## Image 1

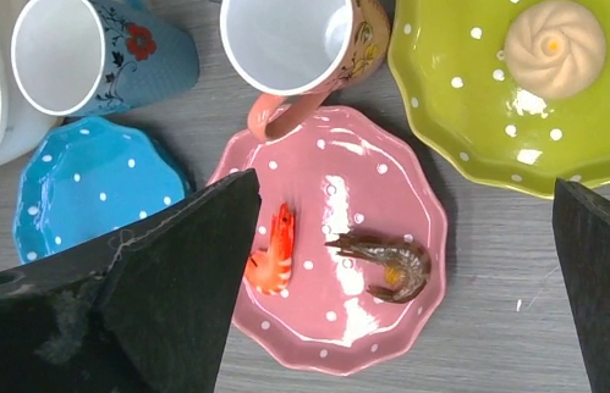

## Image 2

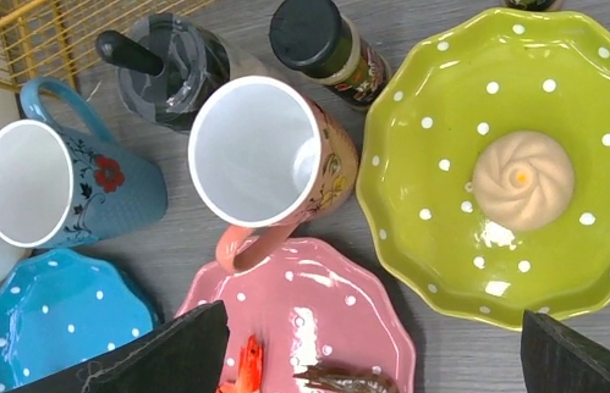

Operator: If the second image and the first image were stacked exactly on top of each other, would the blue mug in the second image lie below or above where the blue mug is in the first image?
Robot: below
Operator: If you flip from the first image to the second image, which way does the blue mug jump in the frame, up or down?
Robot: down
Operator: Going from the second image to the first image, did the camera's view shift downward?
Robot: yes
